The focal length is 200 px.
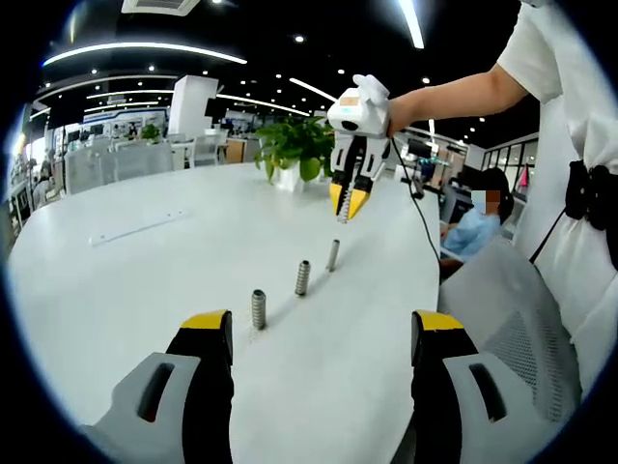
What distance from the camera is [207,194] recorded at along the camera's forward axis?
0.60m

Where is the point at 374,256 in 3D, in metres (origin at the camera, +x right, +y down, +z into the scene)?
(0.125, 0.064, 0.429)

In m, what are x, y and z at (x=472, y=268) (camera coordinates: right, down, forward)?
(0.285, 0.075, 0.288)

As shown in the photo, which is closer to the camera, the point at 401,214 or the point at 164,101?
the point at 401,214

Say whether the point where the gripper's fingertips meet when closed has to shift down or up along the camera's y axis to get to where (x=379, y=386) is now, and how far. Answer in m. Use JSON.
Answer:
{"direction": "down", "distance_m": 0.116}

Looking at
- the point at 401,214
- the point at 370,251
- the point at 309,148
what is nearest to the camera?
the point at 370,251

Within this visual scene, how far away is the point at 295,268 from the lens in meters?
0.35

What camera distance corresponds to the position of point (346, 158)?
28.8 centimetres

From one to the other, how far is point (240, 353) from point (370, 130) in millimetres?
310

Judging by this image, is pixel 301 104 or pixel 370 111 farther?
pixel 301 104

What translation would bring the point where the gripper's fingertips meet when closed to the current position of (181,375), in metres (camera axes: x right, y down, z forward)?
(-0.052, -0.006, -0.070)

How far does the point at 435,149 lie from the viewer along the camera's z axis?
479.6 cm

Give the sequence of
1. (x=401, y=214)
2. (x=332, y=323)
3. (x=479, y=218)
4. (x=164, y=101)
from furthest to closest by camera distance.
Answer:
1. (x=164, y=101)
2. (x=479, y=218)
3. (x=401, y=214)
4. (x=332, y=323)

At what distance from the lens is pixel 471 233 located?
2.853ft

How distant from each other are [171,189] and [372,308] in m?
0.73

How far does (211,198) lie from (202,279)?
0.39m

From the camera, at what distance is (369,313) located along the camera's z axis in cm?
27.4

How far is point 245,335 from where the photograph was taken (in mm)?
205

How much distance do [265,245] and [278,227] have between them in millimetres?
90

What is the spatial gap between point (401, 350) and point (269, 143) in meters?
0.77

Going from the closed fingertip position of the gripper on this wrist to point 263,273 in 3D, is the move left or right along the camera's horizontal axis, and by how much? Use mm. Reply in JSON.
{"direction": "left", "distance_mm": 90}

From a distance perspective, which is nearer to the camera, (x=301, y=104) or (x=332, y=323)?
(x=332, y=323)

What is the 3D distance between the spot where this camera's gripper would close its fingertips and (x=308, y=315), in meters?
0.15

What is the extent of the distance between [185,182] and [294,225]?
0.56 metres

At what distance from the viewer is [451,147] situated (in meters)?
4.90

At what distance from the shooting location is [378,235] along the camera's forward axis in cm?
54.1

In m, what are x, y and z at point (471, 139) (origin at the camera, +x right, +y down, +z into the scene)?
(4.811, -2.709, 4.549)
